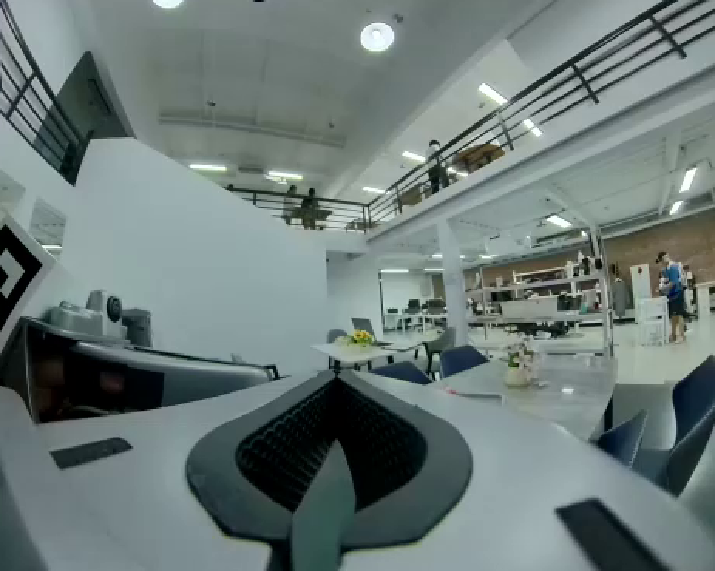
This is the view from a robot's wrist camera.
I need to know which of the spot at 402,226 and the spot at 119,235 is farther from the camera. -> spot at 402,226
When you look at this picture and think about how far things are from the camera, which would you say is nearer, the spot at 428,159 or the spot at 176,147? -> spot at 428,159
Which one is less deep in the scene, the spot at 519,182 or the spot at 334,184? -> spot at 519,182
Find out if the spot at 255,175 is farther than 3.6 meters from the camera -> Yes.
